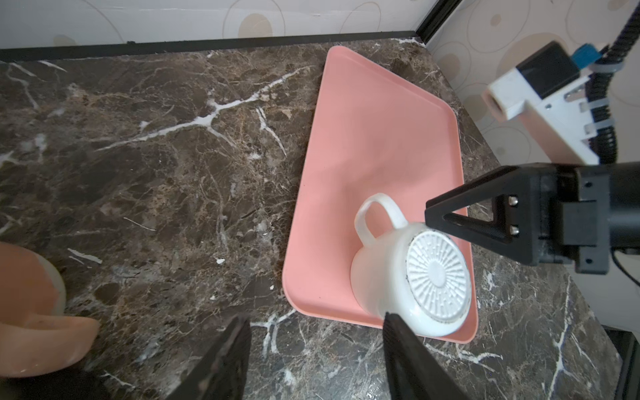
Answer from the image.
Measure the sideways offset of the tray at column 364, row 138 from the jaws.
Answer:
0.07 m right, roughly.
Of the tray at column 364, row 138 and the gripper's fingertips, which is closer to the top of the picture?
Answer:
The tray at column 364, row 138 is closer to the top edge than the gripper's fingertips.
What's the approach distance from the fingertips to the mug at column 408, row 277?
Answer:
About 0.07 m, forward only.
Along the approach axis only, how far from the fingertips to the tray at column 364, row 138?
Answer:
Close to 0.28 m.
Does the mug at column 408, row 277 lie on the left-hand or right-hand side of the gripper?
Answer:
It's right for the mug at column 408, row 277.
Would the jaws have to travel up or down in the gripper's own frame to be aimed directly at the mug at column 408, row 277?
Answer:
Move down.
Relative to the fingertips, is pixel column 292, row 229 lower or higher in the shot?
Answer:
In the shot, pixel column 292, row 229 appears higher than the fingertips.
